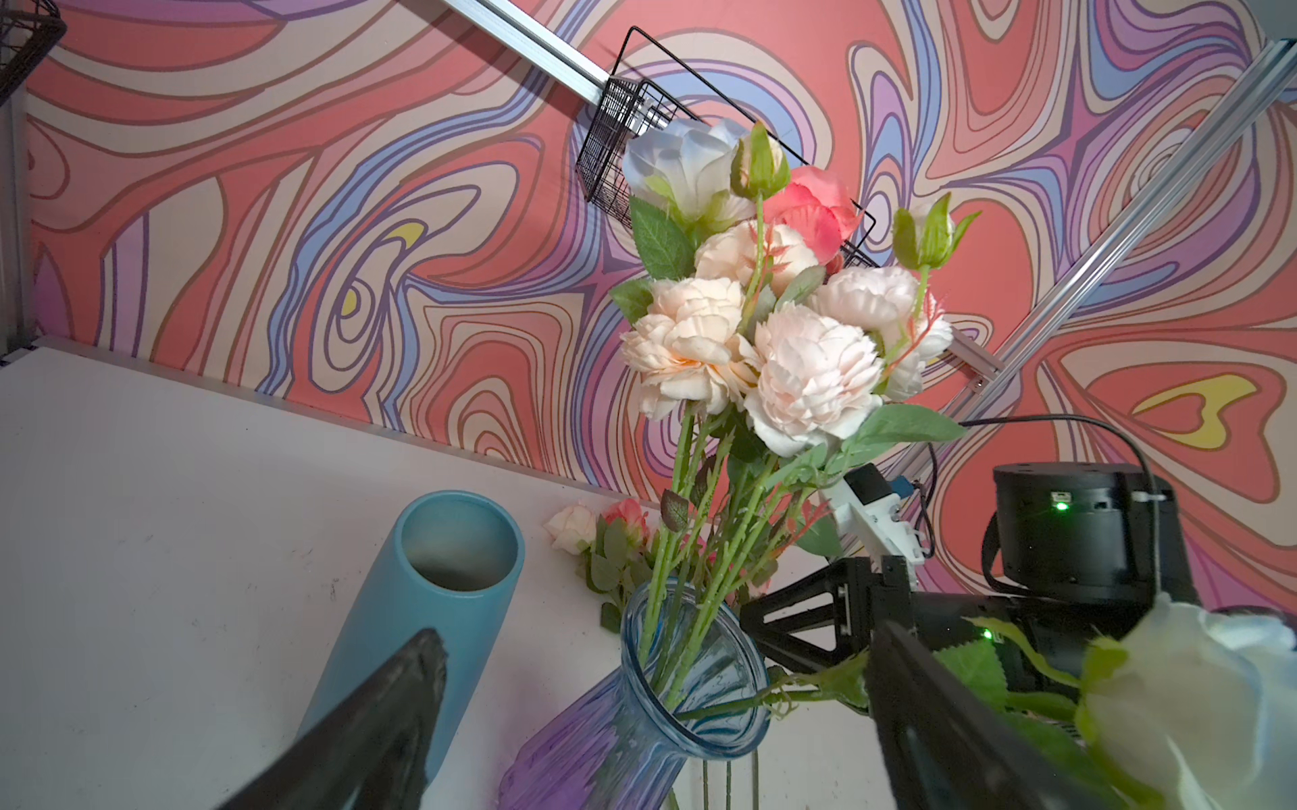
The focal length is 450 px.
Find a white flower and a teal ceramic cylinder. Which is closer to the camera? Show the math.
White flower: pixel (812, 400), depth: about 19.0 cm
Teal ceramic cylinder: pixel (448, 566), depth: about 28.9 cm
Compare the depths: 19.0 < 28.9
Answer: white flower
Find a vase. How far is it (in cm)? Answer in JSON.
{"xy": [610, 752], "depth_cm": 27.2}
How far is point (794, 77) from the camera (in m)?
0.526
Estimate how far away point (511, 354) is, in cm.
60.5
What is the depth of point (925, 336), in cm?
21.4
